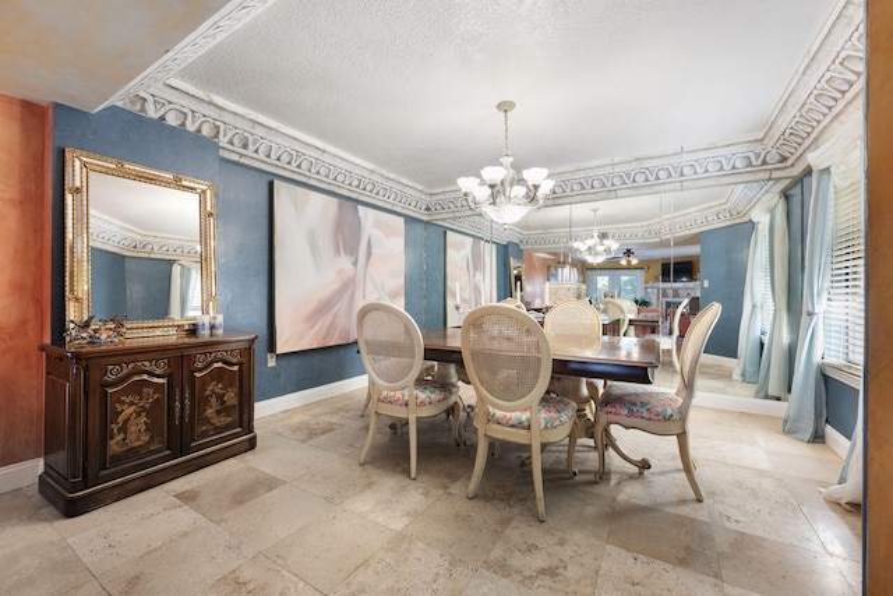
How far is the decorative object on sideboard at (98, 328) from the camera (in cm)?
202.4
